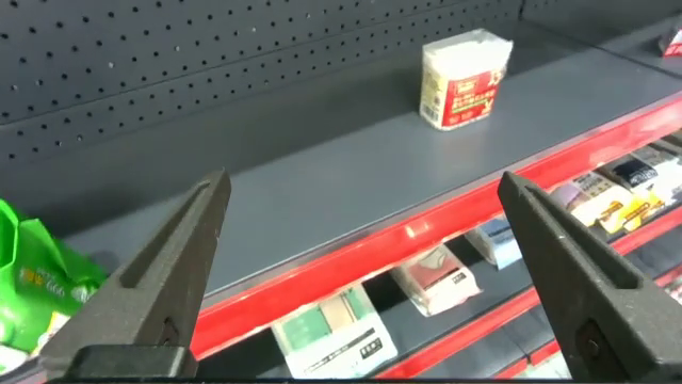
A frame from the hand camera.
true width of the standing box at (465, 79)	0.080 metres
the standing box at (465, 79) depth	0.345 metres
